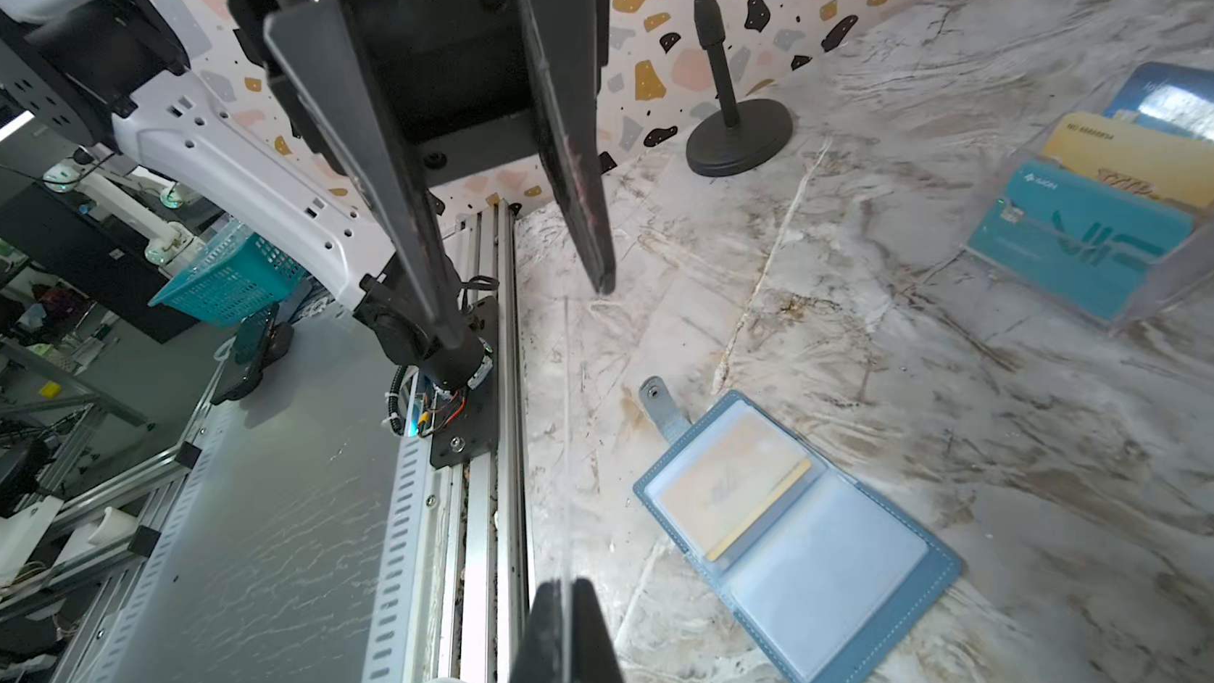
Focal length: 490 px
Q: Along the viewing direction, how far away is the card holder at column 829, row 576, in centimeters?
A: About 26.4 centimeters
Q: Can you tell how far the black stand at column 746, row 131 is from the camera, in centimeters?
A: About 53.5 centimeters
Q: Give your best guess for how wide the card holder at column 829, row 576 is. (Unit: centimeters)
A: About 10.0 centimeters
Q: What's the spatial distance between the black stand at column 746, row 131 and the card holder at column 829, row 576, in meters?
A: About 0.429 meters
